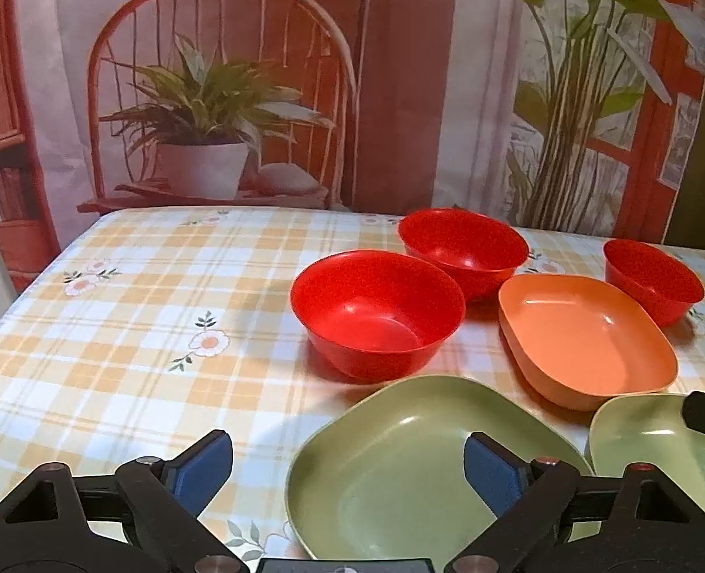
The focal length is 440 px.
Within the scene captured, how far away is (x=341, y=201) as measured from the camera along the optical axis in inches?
26.58

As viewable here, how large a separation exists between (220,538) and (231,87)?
0.58 m

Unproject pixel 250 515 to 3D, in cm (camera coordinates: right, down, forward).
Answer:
(-5.9, 13.1, 22.0)

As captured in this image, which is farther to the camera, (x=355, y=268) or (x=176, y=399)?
(x=355, y=268)

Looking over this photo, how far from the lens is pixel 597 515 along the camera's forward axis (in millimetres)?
75

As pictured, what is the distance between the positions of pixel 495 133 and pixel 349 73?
225mm

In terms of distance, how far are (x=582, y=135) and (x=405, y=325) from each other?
449 millimetres

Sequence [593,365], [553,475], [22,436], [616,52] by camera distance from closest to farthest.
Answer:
[553,475] < [22,436] < [593,365] < [616,52]

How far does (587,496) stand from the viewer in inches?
2.98

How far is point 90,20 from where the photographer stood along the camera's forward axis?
502mm

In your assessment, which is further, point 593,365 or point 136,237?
point 136,237

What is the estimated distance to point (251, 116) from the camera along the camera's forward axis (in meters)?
0.60

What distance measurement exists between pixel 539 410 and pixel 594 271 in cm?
26.1

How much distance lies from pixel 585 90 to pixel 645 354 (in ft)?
1.33

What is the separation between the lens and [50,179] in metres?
0.65

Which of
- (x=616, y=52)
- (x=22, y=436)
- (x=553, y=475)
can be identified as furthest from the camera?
(x=616, y=52)

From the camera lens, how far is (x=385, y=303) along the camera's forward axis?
373 mm

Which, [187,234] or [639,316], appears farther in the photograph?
[187,234]

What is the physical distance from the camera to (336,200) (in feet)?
2.22

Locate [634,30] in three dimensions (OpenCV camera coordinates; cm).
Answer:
(41.5, -39.2, 45.8)

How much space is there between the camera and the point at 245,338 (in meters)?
0.35

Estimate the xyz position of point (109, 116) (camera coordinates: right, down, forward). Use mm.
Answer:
(-393, -290, 597)
